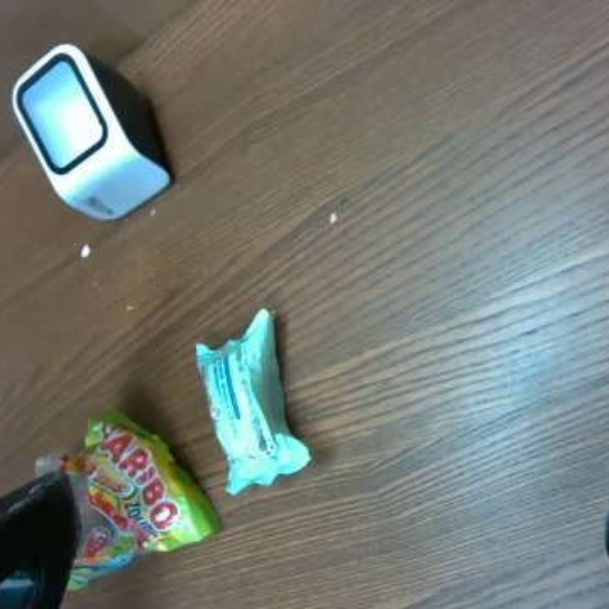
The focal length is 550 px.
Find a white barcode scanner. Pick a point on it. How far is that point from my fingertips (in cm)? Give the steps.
Where the fingertips would meet: pixel (338, 503), depth ≈ 9.5 cm
White barcode scanner: pixel (83, 112), depth ≈ 45.3 cm
Forward = object depth - fingertip depth = 45.3 - 9.5 = 35.8 cm
Right of the fingertips ≈ -21.3 cm
Down from the fingertips ≈ -19.3 cm
Distance = √(forward² + right² + down²) = √(35.8² + (-21.3)² + (-19.3)²) = 45.9 cm
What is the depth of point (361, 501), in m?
0.385
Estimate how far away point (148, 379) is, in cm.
48.4
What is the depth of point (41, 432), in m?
0.537
